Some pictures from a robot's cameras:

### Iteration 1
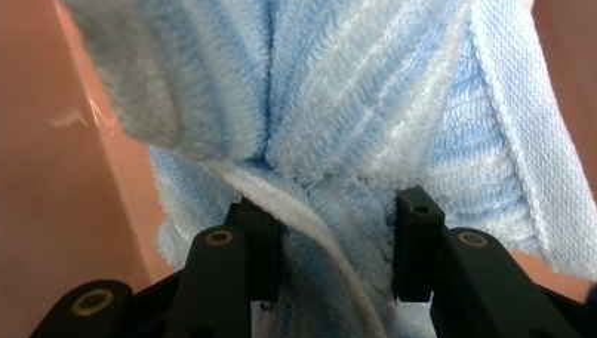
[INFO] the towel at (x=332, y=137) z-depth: 8.0 centimetres
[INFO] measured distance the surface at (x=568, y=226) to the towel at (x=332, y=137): 7.2 centimetres

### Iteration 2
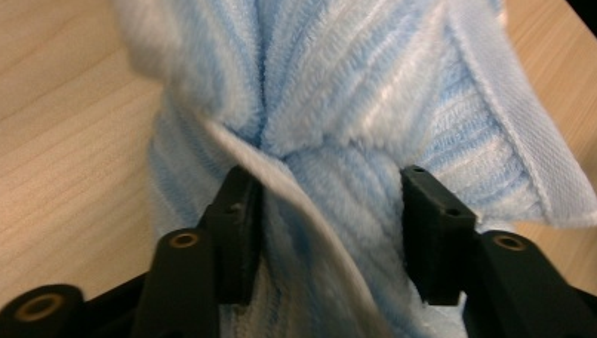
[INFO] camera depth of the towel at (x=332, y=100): 9.7 centimetres
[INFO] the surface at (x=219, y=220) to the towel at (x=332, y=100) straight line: 4.9 centimetres
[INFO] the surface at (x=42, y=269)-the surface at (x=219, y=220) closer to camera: the surface at (x=219, y=220)
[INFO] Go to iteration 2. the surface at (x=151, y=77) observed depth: 14.1 centimetres
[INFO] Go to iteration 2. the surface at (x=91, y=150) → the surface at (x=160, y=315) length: 10.7 centimetres
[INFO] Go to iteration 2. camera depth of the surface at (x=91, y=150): 12.9 centimetres
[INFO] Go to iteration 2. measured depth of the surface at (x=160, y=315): 4.8 centimetres
